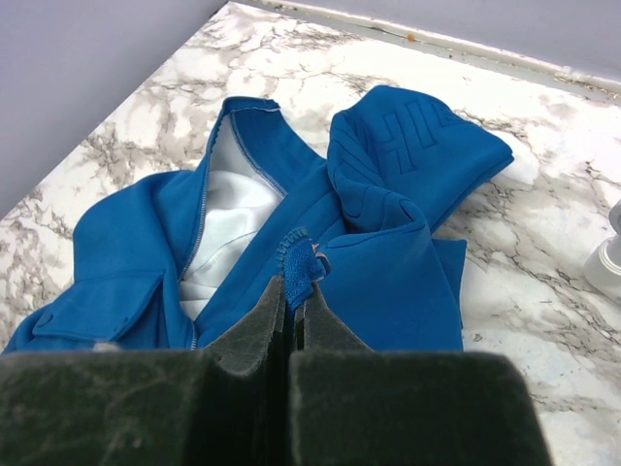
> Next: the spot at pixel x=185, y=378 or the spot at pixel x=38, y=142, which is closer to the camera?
the spot at pixel x=185, y=378
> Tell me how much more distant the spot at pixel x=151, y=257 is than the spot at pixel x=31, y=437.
about 329 mm
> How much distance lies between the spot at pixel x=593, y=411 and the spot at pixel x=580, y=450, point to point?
about 30 mm
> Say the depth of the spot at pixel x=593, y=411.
about 279 mm
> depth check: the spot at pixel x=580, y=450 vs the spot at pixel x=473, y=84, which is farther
the spot at pixel x=473, y=84
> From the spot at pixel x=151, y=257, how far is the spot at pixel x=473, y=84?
about 409 mm
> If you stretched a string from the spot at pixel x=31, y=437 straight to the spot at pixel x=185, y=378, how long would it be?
about 12 mm
